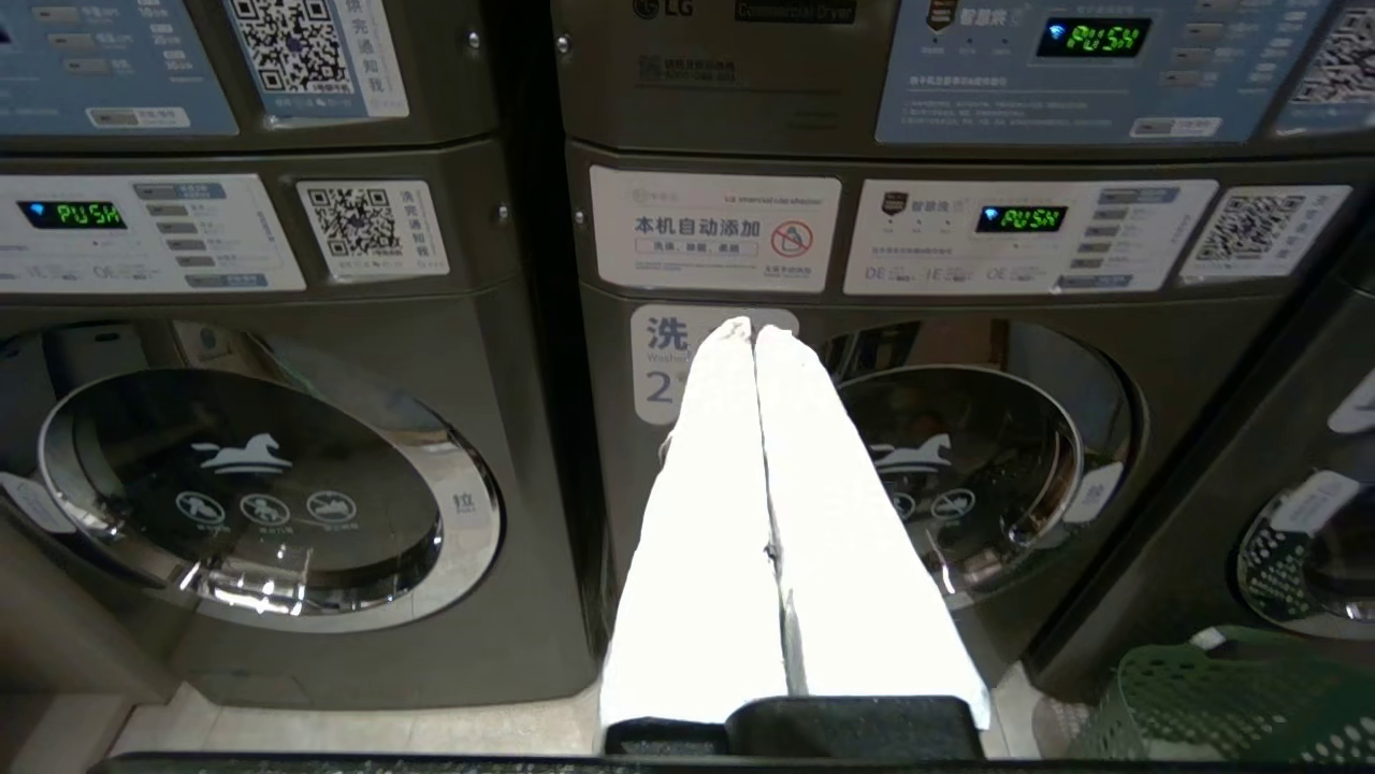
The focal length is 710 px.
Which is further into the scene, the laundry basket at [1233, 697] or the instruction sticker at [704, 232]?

the laundry basket

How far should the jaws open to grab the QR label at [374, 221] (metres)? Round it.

0.10 m

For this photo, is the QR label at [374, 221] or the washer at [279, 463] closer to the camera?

the QR label

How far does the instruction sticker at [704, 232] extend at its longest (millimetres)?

195 mm

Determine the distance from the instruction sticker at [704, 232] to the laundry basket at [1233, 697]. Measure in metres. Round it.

1.11 m

